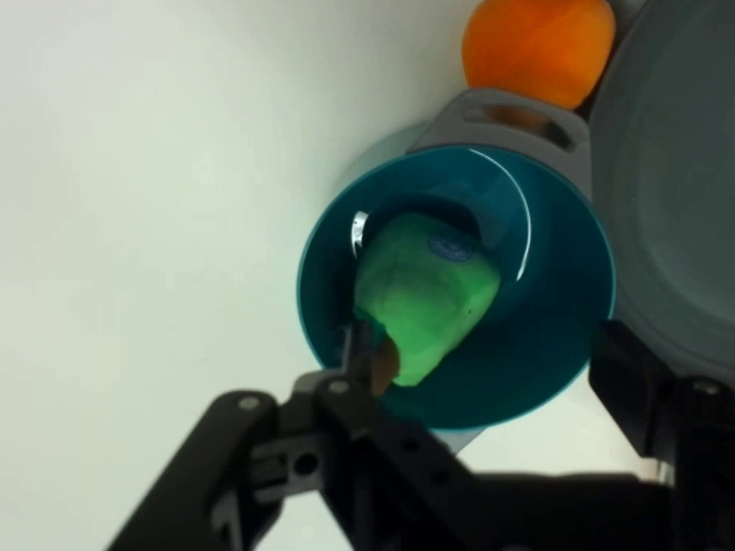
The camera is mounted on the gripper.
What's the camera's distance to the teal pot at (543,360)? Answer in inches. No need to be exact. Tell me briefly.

The teal pot at (543,360) sits 9 inches from the camera.

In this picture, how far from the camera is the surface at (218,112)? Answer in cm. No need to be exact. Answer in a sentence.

The distance between the lens and the surface at (218,112) is 26 centimetres.

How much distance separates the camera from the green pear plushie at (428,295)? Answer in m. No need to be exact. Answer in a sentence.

The green pear plushie at (428,295) appears at a camera distance of 0.22 metres.

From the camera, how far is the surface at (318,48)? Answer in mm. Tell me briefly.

The surface at (318,48) is at a depth of 252 millimetres.

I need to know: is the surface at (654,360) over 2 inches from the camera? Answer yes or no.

yes

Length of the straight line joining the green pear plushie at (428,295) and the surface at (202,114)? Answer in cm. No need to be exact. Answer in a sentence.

As the crow flies, the green pear plushie at (428,295) to the surface at (202,114) is 14 centimetres.

